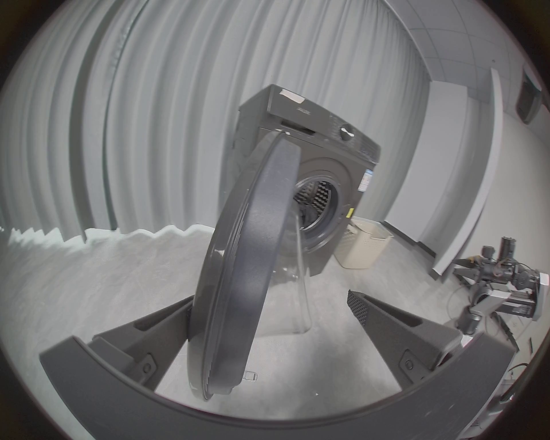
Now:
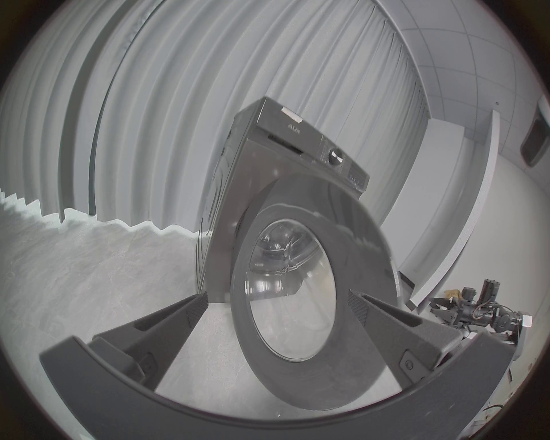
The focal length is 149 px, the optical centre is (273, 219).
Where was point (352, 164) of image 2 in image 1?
[363, 137]
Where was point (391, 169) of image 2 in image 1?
[401, 137]
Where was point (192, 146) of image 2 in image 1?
[200, 144]
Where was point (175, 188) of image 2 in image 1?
[191, 189]
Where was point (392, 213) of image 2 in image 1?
[407, 182]
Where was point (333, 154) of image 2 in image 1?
[344, 130]
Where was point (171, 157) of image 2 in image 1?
[182, 160]
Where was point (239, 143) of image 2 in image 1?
[253, 133]
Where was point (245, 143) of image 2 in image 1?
[260, 132]
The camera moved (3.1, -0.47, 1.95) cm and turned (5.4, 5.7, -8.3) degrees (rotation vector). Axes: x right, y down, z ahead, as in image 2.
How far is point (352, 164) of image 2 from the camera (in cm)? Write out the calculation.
Match in image 1: (363, 137)
Lens distortion: too large to triangulate
Depth ≈ 53.2 cm
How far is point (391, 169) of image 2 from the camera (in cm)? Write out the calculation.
Match in image 1: (401, 137)
Lens distortion: too large to triangulate
Depth ≈ 165.0 cm
